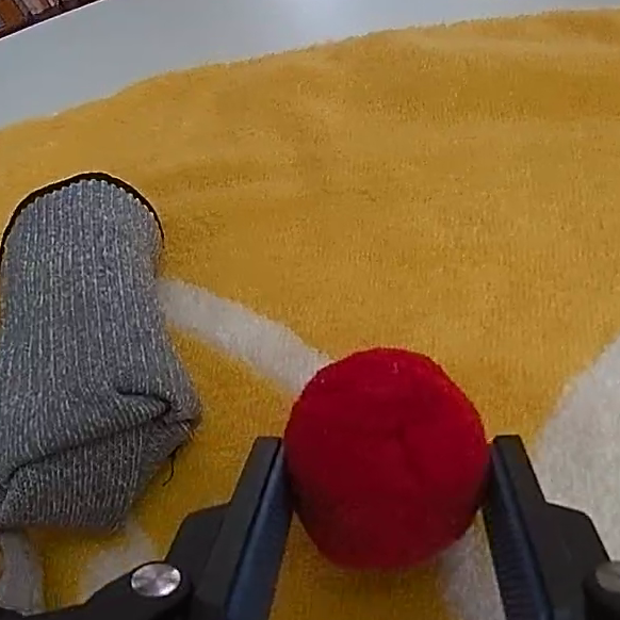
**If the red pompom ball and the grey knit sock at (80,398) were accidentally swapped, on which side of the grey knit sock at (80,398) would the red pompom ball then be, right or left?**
Left.

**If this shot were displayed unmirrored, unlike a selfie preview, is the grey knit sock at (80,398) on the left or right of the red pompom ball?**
Left.

